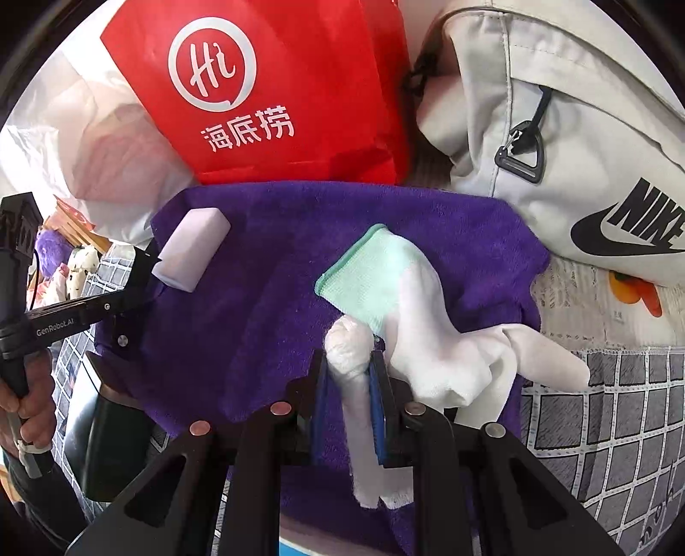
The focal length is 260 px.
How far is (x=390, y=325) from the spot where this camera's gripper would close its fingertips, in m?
0.030

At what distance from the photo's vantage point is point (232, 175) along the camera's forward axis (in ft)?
0.740

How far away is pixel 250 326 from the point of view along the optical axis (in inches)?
7.15

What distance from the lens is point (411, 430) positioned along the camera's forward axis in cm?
7.0

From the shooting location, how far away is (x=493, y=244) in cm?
14.5

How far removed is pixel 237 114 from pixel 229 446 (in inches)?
8.28

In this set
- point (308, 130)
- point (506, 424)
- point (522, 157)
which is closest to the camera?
point (506, 424)

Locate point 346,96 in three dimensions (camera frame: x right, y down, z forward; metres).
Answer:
(-0.001, -0.122, 0.132)

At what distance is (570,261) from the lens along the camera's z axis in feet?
0.514

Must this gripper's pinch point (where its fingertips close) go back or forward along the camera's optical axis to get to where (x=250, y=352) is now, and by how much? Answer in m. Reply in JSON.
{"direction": "forward", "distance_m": 0.042}

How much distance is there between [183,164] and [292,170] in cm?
17.3

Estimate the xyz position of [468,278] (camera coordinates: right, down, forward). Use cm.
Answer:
(7.5, -0.8, 15.2)

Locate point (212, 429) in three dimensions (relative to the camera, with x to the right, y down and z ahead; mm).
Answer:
(-40, 41, 63)

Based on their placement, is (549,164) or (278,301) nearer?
(549,164)

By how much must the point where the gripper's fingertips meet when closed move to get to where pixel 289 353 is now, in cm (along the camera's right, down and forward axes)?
(-3.9, 0.4, 3.6)

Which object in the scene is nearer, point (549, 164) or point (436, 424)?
point (436, 424)

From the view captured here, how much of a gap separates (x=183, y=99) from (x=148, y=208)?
156mm

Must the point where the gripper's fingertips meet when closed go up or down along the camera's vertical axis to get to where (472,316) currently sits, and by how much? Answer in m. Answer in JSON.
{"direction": "up", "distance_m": 0.021}

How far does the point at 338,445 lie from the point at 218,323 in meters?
0.130

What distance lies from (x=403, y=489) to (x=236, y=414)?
120 millimetres

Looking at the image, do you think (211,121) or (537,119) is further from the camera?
(211,121)

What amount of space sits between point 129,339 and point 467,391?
288 mm

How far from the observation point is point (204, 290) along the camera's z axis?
0.213 m

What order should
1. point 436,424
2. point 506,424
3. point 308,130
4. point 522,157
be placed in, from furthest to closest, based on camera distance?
point 308,130 > point 522,157 > point 506,424 > point 436,424

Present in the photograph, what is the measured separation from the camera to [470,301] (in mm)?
146

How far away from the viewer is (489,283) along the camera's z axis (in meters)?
0.137

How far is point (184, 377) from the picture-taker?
0.173 m
